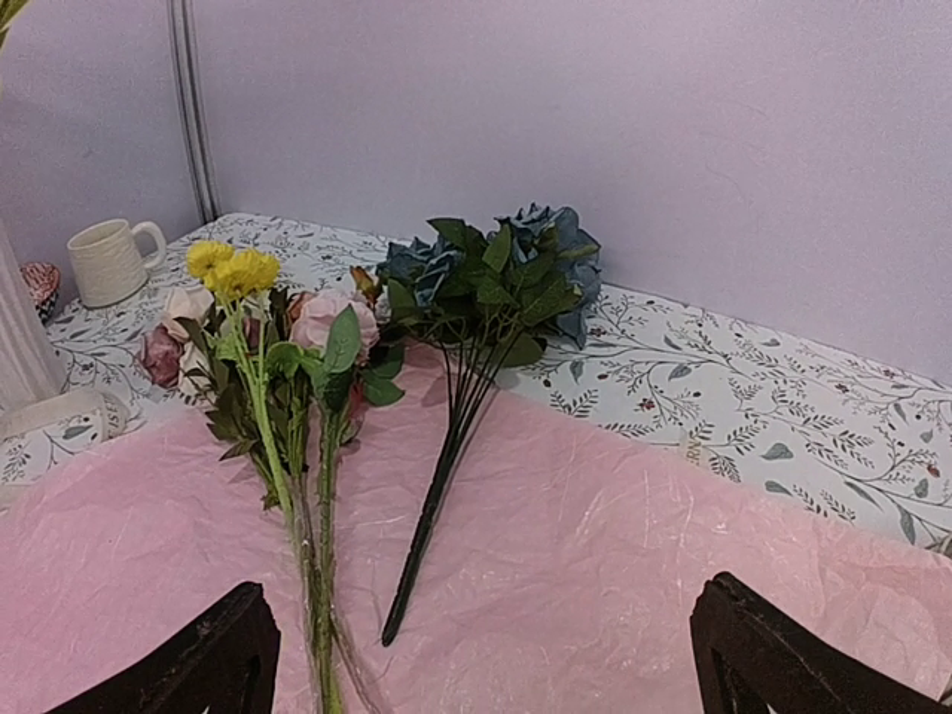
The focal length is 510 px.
If the gripper visits the green leaf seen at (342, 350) and then comes home, is the homeward part of the trip rightward as seen from the wrist camera? Answer: yes
If I widen the canvas only on the side where the green leaf lies relative to the gripper, do I extend the left or right edge? Answer: left
